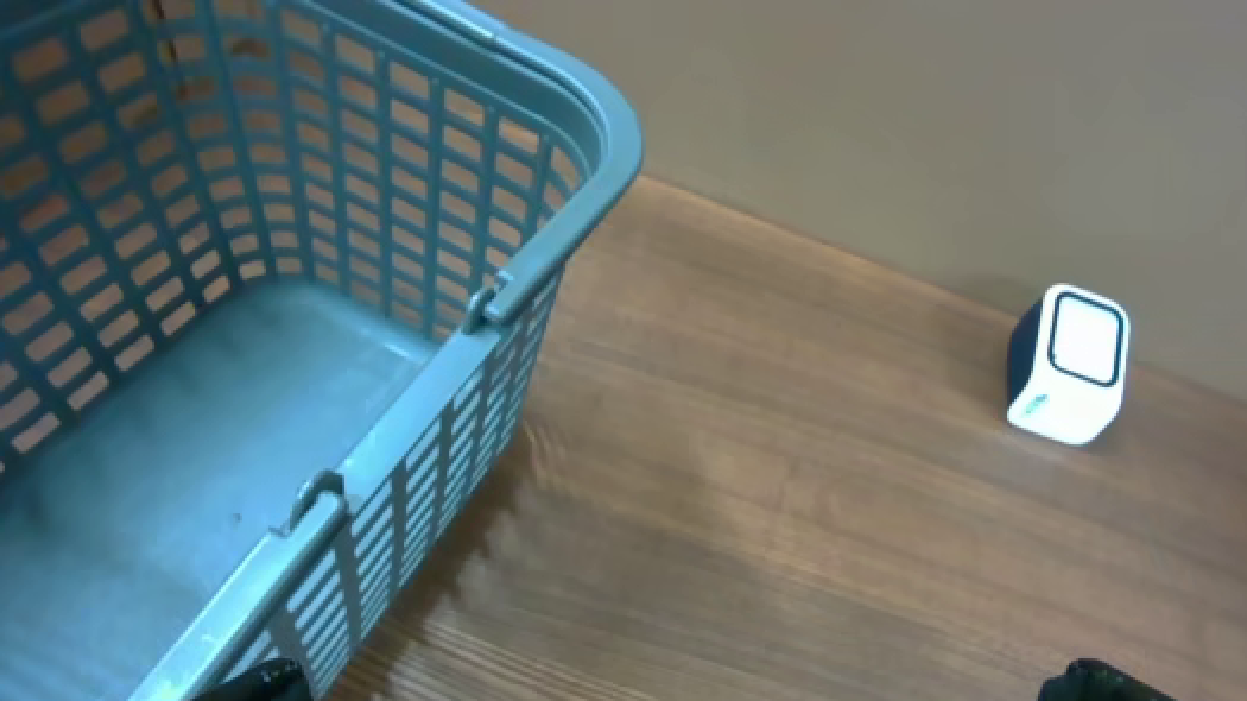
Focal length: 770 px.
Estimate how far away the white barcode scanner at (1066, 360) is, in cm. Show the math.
True size ≈ 14.2 cm
Opposite edges: (1058, 439), (1075, 288)
Size in the image = √((1075 − 1058)² + (439 − 288)²) = 152 px
Depth = focal length × true size / size in the image = 770 × 14.2 / 152 = 71.9 cm
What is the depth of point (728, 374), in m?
0.680
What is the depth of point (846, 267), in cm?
79.6
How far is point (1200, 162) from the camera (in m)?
0.653
